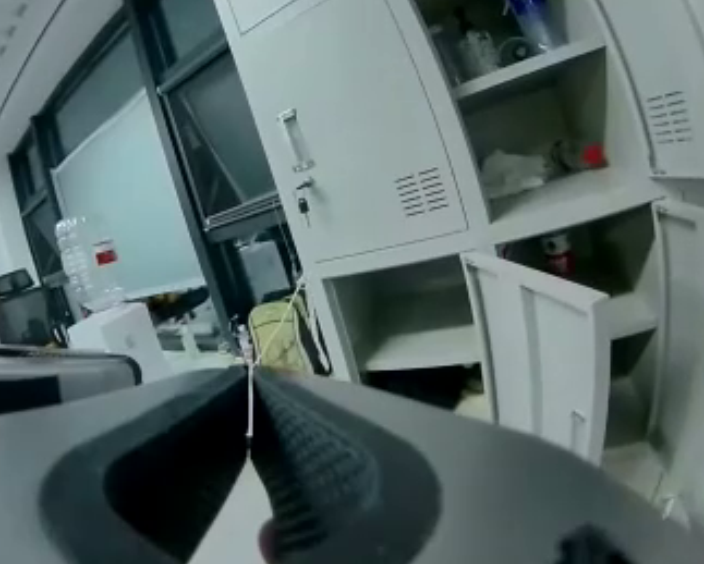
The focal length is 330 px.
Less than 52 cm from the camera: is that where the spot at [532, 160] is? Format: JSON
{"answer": false}

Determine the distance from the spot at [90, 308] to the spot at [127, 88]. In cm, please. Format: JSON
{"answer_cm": 150.9}

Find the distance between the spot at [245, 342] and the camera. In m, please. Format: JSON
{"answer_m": 1.522}

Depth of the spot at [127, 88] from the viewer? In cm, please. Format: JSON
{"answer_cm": 155.9}

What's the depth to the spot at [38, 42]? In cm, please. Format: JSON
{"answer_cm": 116.8}

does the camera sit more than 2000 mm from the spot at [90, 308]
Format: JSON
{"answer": false}

